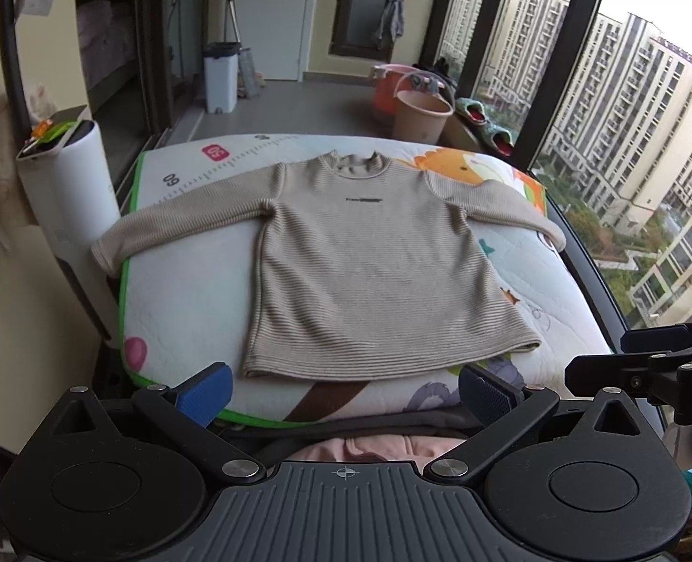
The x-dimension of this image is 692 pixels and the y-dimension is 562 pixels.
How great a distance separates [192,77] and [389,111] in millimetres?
1325

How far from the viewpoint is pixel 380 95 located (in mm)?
1768

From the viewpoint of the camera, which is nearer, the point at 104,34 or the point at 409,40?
the point at 104,34

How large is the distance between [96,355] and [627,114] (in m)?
1.798

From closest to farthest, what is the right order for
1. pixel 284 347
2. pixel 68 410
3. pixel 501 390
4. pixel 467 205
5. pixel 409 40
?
pixel 68 410 < pixel 501 390 < pixel 284 347 < pixel 467 205 < pixel 409 40

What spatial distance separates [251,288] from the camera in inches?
17.15

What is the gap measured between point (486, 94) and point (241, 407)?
185.6 centimetres

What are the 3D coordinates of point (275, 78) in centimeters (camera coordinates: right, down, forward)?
(-48.4, -139.4, 213.8)

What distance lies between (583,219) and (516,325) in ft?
3.131

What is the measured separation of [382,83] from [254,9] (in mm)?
1007

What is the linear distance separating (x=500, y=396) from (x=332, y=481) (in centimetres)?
6.9

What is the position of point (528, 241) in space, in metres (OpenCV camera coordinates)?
(0.318, -0.069, 0.564)

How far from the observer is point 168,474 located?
5.6 cm

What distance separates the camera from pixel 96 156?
383 millimetres

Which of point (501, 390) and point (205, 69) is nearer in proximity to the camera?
point (501, 390)

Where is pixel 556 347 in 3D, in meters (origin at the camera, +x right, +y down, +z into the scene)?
(0.291, 0.093, 0.425)

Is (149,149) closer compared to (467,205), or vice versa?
(467,205)

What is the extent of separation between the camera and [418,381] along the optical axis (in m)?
0.374

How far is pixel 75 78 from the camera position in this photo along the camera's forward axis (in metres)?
0.529

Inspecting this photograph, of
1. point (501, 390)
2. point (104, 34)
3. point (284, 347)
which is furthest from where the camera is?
point (104, 34)

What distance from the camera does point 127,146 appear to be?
4.646ft

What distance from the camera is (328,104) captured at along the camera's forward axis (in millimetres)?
1967

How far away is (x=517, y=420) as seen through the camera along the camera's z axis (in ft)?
0.252
